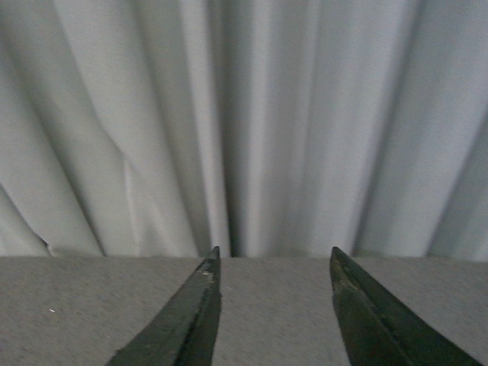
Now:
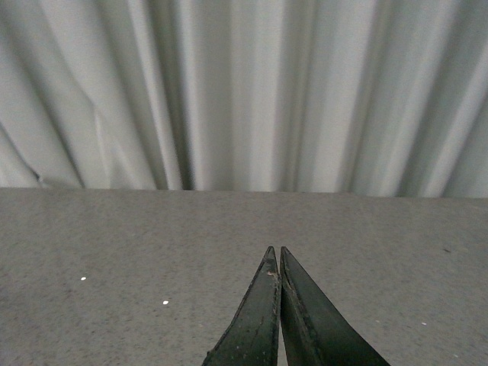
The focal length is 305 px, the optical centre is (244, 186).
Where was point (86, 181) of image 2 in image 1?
[107, 246]
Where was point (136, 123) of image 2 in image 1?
[177, 177]
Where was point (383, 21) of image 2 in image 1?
out of view
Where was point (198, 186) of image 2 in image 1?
[252, 251]
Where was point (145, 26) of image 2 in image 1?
[205, 54]
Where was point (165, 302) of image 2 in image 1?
out of view
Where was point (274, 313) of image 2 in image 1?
on the gripper
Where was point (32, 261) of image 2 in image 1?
out of view
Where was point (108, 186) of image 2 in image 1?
[136, 253]
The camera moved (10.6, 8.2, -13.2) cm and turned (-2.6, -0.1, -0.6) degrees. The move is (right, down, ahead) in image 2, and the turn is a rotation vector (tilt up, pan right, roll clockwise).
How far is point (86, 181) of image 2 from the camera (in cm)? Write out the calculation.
Match in image 1: (107, 246)
Lens distortion: small
With the camera's turn undone = (107, 246) rotated by (2.6, 0.1, 0.6) degrees = (108, 230)
Parallax in y = 230 - 181 = 49 px
Pixels from centre = 230 - 186 = 44 px
Depth = (focal length * move down - pixels from centre * move ahead) / parallax = (305 * 8.2 - 44 * (-13.2)) / 49 = (2501 - (-580.8)) / 49 = 3081.8 / 49 = 62.9 cm
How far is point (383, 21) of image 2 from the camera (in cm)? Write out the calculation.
Match in image 1: out of view, so can't triangulate
Depth by eye ~ 47.6 cm
